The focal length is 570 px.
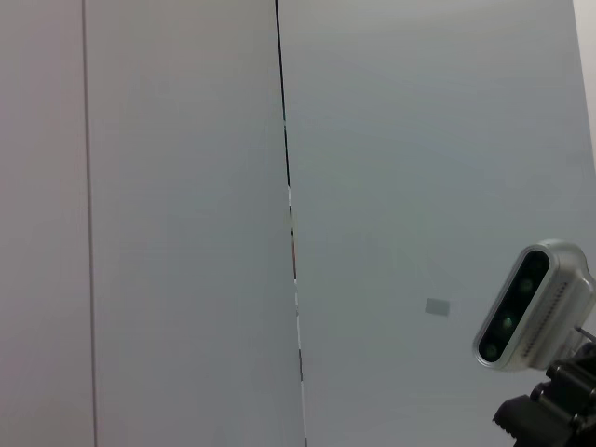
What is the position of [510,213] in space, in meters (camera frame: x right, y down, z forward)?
(0.280, -0.016, 0.730)

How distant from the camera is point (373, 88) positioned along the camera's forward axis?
81.3 cm

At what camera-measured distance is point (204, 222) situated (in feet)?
2.047

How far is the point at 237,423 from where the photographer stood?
0.650m

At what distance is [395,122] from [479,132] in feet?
0.372

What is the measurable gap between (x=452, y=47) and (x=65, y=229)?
0.569 m

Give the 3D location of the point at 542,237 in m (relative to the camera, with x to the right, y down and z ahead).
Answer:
(0.313, 0.015, 0.714)

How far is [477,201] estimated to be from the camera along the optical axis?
2.451 ft

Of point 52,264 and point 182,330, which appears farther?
point 182,330

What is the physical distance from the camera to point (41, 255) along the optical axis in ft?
1.362

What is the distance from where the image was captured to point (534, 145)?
2.379 feet

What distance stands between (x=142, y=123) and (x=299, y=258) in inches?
14.44

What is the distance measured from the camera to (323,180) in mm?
833

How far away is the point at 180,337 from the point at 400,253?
348 mm

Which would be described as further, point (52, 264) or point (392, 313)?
point (392, 313)

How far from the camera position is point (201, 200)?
622 mm

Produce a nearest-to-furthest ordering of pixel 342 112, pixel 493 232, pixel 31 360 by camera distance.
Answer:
pixel 31 360, pixel 493 232, pixel 342 112

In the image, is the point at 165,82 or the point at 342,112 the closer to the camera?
the point at 165,82

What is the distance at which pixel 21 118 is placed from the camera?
0.411m

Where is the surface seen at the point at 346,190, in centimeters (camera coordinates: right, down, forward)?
(8.0, -5.2, 81.8)

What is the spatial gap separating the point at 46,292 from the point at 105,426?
0.123 m

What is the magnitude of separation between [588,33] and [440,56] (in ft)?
5.851

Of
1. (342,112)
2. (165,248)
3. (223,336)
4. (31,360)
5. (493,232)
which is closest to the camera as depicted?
(31,360)
